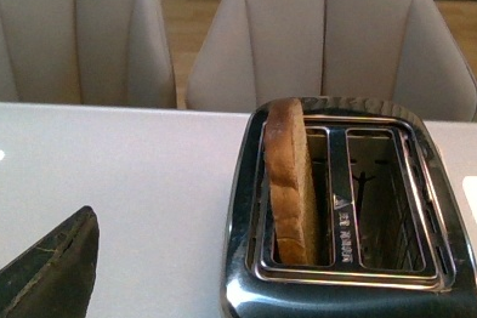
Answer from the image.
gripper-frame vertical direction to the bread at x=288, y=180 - Down
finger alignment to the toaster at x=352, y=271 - Right by 48 mm and down by 147 mm
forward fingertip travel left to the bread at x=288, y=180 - 167 mm
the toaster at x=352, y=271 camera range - 280 mm
